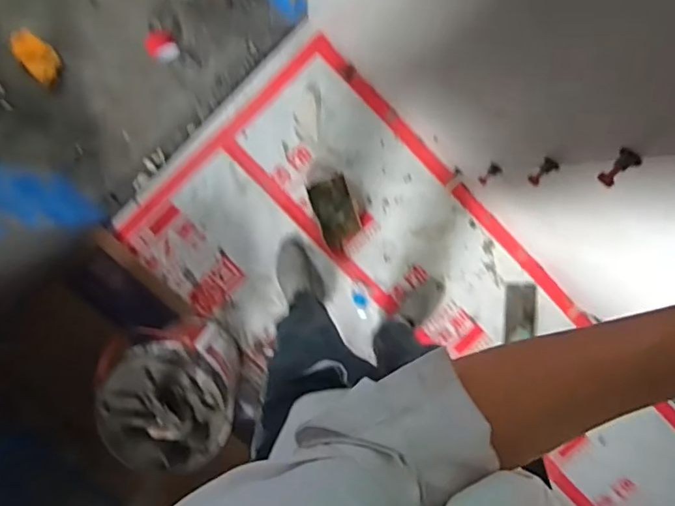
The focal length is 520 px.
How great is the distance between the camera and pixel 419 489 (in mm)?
335

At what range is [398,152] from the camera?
5.183 feet

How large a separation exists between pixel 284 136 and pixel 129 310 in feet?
2.577

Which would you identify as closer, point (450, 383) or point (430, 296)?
point (450, 383)

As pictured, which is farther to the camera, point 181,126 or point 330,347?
point 181,126

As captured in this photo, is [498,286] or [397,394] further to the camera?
[498,286]

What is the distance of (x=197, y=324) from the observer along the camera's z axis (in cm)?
158.2

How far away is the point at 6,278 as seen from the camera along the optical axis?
51.52 inches

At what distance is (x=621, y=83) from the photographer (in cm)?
61.4

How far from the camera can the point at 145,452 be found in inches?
53.59

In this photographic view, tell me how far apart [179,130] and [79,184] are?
1.135 ft

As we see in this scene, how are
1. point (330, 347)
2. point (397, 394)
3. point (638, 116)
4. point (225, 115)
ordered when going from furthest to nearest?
point (225, 115)
point (330, 347)
point (638, 116)
point (397, 394)

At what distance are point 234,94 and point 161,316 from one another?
767mm

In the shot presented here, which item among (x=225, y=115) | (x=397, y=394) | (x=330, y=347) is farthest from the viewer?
(x=225, y=115)

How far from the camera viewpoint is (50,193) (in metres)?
1.463

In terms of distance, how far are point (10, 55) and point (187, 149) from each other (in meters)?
0.586

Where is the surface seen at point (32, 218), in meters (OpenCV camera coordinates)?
(-0.713, -0.082, 1.226)

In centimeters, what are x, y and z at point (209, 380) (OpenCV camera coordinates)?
(-31.8, 31.6, 129.9)

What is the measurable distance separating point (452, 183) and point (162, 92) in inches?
36.18

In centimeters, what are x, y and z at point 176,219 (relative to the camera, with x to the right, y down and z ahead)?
(-48.7, -10.2, 158.7)

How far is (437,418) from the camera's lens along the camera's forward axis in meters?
0.336

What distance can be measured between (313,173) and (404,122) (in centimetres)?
31.1

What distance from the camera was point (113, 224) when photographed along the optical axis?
1.622 m
